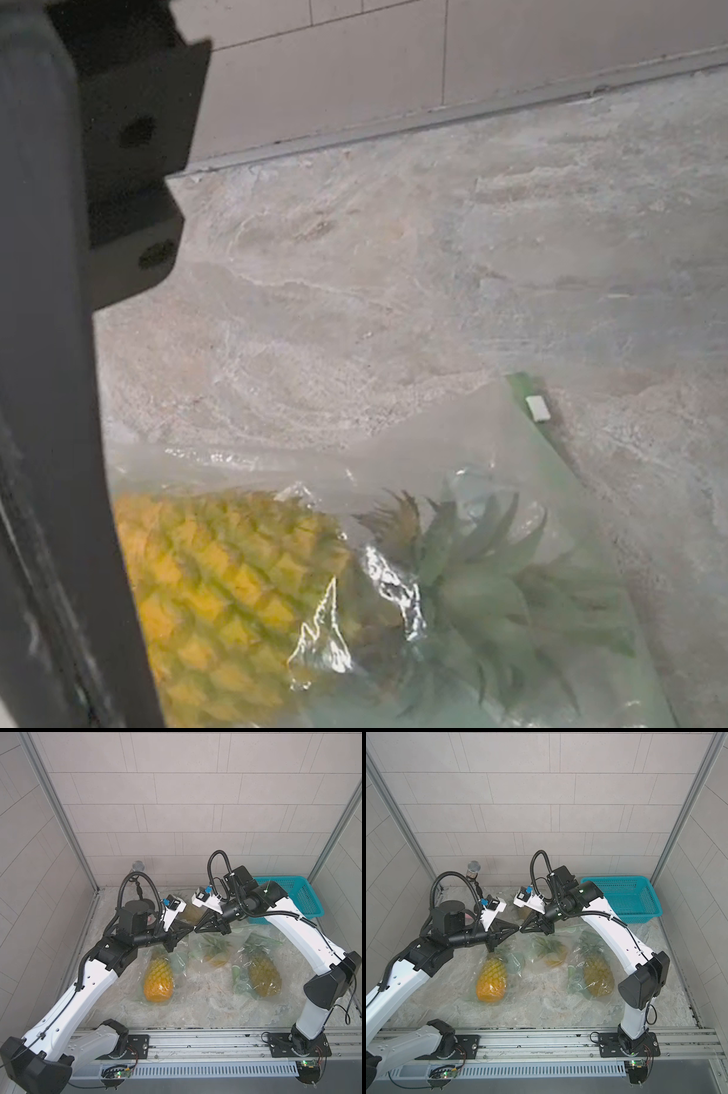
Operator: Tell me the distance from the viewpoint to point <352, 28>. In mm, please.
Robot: Roughly 668 mm.
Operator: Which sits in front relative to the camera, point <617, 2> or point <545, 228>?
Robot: Should be point <545, 228>.
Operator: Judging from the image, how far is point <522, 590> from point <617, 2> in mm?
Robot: Roughly 484 mm.
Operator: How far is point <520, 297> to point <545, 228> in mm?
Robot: Roughly 57 mm in a straight line.
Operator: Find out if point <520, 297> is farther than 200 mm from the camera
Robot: yes
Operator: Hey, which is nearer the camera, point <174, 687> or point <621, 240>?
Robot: Point <174, 687> sits closer.
